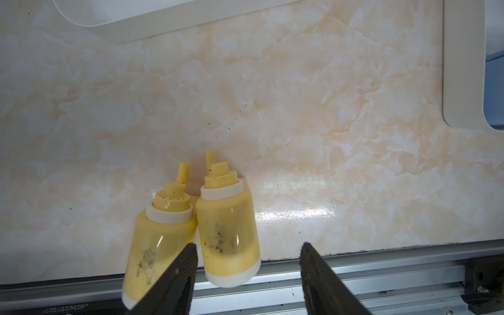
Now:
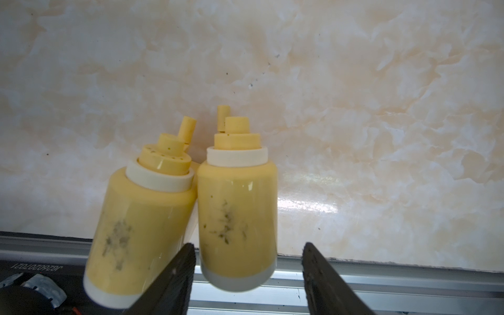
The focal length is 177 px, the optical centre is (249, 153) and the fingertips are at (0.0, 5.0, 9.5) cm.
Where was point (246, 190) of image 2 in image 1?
[230, 213]
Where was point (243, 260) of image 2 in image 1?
[235, 262]
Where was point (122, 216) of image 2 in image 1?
[148, 245]
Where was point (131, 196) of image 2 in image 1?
[152, 230]
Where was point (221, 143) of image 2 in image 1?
[210, 183]
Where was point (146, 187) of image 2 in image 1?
[161, 222]
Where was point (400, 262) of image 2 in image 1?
[369, 249]
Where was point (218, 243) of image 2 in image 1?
[215, 254]
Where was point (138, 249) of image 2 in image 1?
[161, 267]
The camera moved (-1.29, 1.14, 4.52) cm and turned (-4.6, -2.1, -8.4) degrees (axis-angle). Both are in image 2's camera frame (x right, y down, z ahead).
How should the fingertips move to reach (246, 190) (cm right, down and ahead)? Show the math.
Match in image 1: (230, 213)
Lens distortion: small
Corrected for the turn = (230, 213) rotated by (4.6, 2.1, 8.4) degrees = (230, 195)
Parallax in x = 230 - 246 = -16 px
Pixels from centre = 230 - 249 = -19 px
Depth = (focal length * move right - pixels from centre * move ahead) / parallax = (177 * (-1.29) - (-19) * 4.52) / (-16) = (-228.33 - (-85.88)) / (-16) = -142.45 / (-16) = 8.9 cm
Right of the camera ≈ -0.2 cm
Down from the camera ≈ 1.7 cm
Offset = (right, down, depth) - fingertips = (-0.2, 1.7, 8.9) - (0.0, 5.0, 9.5) = (-0.2, -3.3, -0.6) cm
Would closing now pinch that exact spot? no
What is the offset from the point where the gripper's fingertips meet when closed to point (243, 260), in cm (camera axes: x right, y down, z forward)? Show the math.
Match in image 1: (235, 262)
Lens distortion: small, but non-square pixels can throw off triangulation
Estimated depth ≈ 8.8 cm
Right of the camera ≈ -0.3 cm
Down from the camera ≈ 5.0 cm
Offset = (right, down, depth) - fingertips = (-0.3, 5.0, 8.8) - (0.0, 5.0, 9.5) = (-0.3, 0.0, -0.7) cm
Would closing now pinch that exact spot? yes
